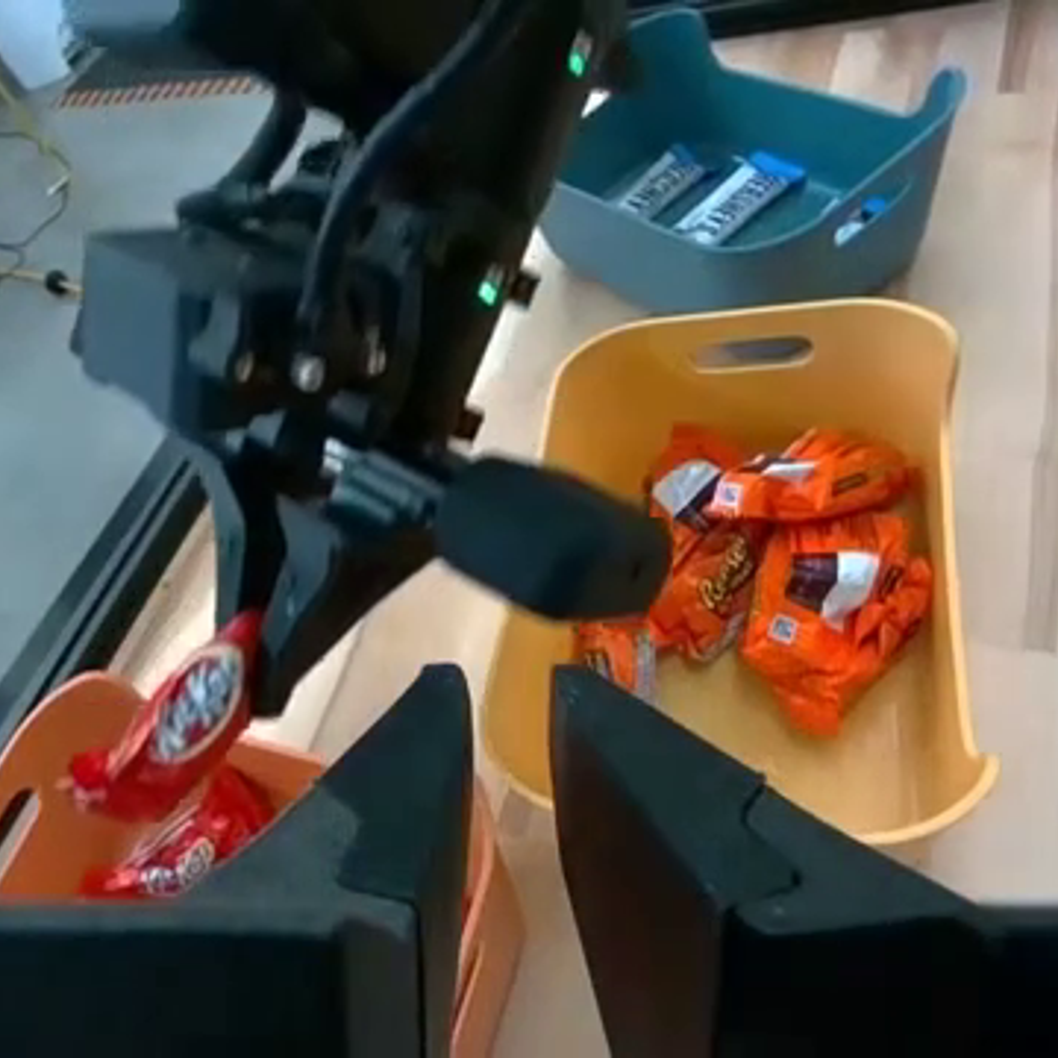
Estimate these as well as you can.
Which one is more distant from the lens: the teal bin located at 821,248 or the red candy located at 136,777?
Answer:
The teal bin, I'd say.
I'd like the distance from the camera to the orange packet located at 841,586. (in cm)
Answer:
Looks like 32.1cm.
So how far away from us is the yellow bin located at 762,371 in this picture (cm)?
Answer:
The yellow bin located at 762,371 sits about 37.7cm away.
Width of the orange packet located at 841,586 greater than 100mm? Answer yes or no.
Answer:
No.
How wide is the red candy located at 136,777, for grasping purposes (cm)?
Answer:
Probably around 2.6cm.
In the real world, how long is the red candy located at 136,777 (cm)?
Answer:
Around 5.6cm long.
